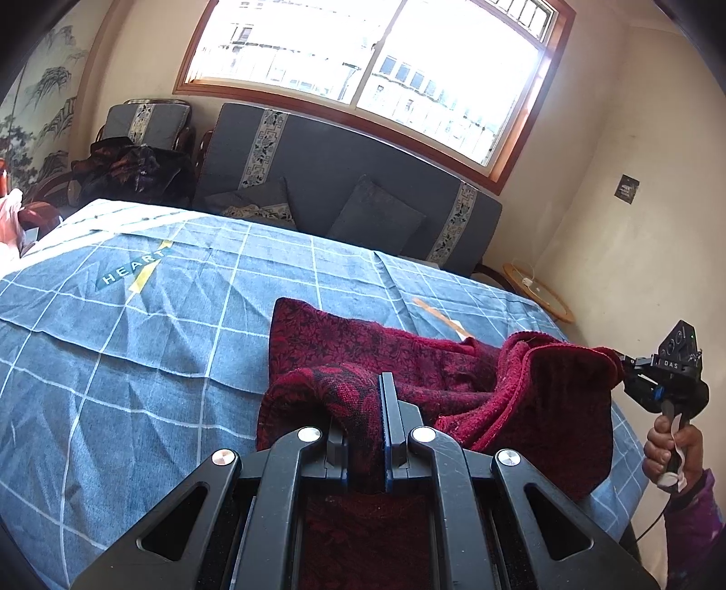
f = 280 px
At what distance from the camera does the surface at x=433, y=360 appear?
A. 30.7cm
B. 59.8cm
A. 30.7cm
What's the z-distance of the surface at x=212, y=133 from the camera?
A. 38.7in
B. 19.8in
A. 38.7in
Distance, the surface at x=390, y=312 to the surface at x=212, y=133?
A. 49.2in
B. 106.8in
A. 49.2in
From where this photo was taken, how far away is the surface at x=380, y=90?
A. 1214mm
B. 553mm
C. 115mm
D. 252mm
A. 1214mm
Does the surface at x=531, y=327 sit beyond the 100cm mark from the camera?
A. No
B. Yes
A. No
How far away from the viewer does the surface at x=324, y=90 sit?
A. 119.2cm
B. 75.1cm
A. 119.2cm
